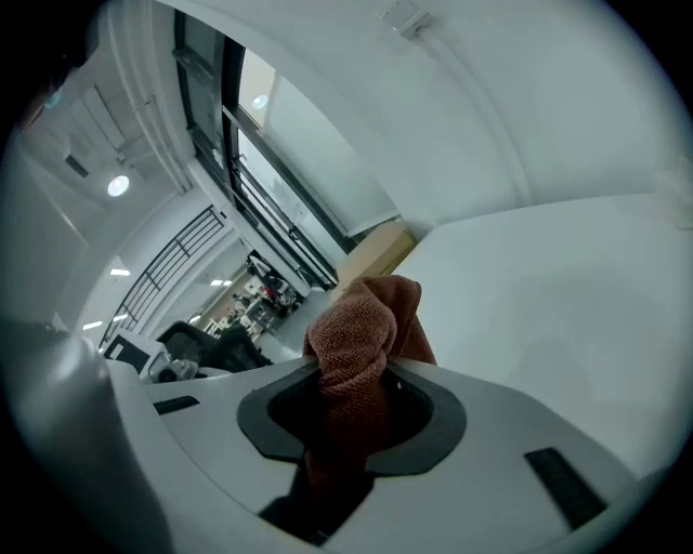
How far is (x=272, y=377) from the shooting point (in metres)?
0.065

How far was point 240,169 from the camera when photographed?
172.0cm

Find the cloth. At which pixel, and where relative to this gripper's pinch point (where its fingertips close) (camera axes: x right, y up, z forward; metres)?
(363, 325), offset (0.013, 0.026, -0.020)

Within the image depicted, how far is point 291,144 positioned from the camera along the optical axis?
3.435 ft

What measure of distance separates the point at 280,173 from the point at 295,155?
20.6 cm

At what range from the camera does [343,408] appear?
0.223ft

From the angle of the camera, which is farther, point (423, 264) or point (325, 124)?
point (325, 124)

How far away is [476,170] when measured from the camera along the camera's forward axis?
303 mm

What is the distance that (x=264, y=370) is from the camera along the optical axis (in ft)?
0.228

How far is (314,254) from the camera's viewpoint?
6.825ft

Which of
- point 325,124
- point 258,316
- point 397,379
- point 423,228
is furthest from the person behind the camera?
point 258,316

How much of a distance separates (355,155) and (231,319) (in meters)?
4.352

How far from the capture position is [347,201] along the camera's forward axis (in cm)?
117.3

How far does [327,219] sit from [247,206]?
81.43 inches

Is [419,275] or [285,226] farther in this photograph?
[285,226]

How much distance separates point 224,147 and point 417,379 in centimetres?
268.0

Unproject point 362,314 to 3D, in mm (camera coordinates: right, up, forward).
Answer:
(6, -22, 90)

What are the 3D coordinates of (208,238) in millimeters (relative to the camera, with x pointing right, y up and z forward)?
(-3906, 995, 3593)
